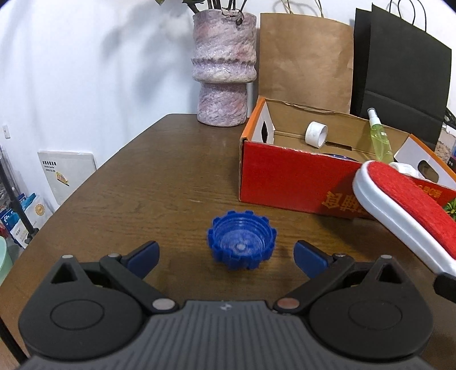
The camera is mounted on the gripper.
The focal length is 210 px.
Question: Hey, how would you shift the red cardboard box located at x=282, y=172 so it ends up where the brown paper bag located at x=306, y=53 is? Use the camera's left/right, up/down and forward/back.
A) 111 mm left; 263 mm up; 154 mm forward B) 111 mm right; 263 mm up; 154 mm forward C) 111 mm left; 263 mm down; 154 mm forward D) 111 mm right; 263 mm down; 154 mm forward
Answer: B

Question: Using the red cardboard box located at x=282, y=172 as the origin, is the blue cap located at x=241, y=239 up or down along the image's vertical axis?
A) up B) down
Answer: B

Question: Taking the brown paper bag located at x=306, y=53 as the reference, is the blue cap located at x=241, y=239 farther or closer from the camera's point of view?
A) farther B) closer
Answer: B

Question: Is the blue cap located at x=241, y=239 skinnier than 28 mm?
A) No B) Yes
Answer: A

